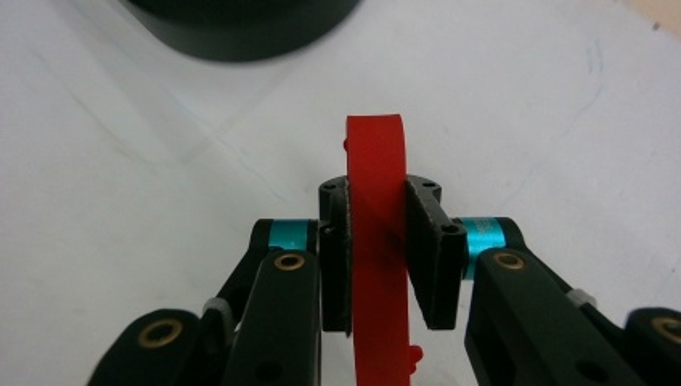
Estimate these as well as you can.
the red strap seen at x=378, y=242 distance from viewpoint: 9.1 cm.
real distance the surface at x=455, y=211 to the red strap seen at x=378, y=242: 8.3 cm.
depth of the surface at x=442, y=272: 7.4 cm.
